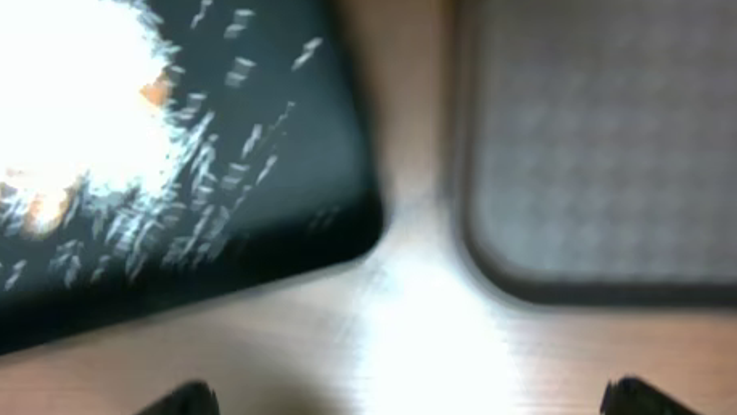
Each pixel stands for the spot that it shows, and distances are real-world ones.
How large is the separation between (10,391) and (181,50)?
0.194 m

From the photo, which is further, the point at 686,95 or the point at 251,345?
the point at 251,345

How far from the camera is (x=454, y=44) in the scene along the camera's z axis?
0.714 ft

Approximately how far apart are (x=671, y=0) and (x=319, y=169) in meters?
0.164

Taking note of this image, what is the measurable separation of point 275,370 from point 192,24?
0.537ft

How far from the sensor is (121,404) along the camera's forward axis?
0.270m

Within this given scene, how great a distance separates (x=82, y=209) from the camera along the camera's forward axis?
0.240m

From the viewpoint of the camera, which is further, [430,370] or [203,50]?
[430,370]

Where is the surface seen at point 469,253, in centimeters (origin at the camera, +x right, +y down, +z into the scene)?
(4.6, 2.1, 23.3)

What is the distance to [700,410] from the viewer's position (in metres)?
0.261

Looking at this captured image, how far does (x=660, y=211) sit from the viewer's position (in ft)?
0.758

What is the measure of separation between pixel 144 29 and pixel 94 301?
125 mm

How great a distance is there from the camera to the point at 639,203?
23.1 centimetres

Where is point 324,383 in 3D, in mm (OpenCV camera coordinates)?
(-22, 89, 264)

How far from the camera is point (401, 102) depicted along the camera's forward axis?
226 millimetres

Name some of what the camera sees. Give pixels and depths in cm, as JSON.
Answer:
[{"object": "rice scraps", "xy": [2, 76], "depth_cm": 22.5}]

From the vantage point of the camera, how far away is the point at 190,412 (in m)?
0.086
